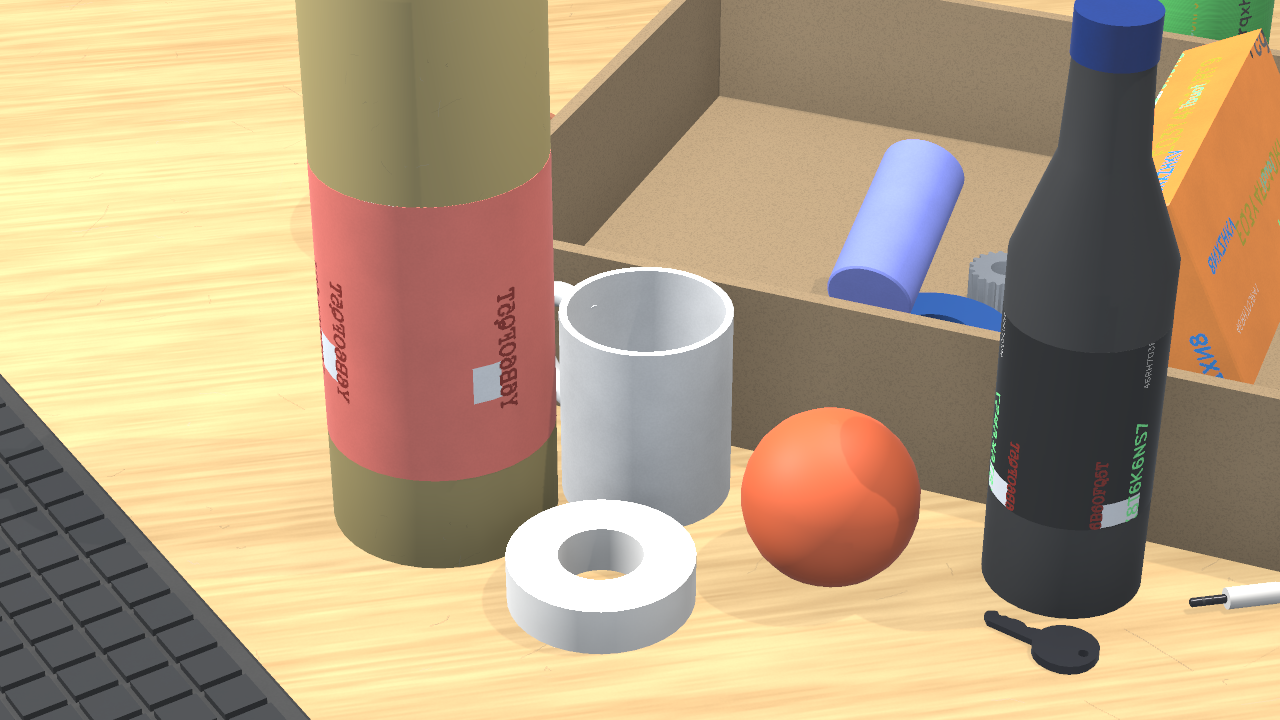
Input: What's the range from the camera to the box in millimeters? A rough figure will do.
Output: 1075
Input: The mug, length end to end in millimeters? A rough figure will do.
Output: 95
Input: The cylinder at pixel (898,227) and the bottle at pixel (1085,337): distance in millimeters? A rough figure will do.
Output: 197
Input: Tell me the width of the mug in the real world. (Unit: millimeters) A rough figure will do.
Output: 67
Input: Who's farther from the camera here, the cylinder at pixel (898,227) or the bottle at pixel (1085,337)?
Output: cylinder
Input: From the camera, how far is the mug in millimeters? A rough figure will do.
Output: 975
